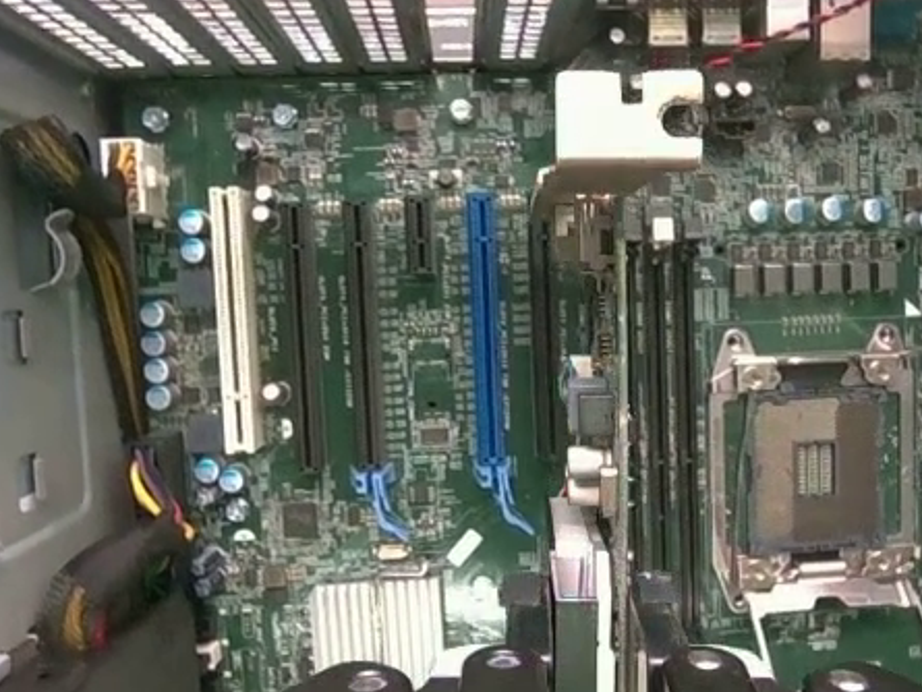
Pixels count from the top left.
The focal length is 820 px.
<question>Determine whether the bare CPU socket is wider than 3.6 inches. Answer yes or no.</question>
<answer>No</answer>
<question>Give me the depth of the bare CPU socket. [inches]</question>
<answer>11.5 inches</answer>
